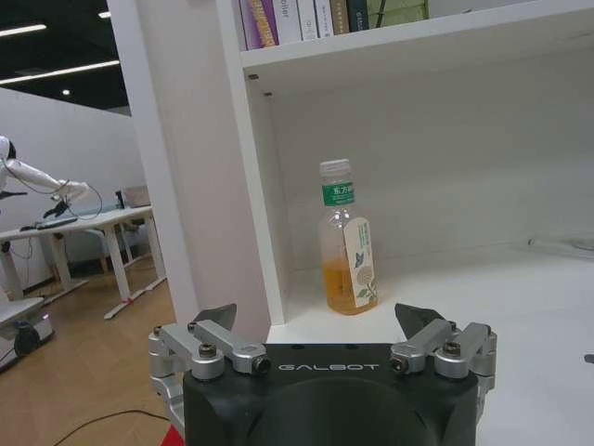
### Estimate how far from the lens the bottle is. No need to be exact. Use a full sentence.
The bottle lies at roughly 18 inches from the camera.

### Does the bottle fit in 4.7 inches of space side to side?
Yes

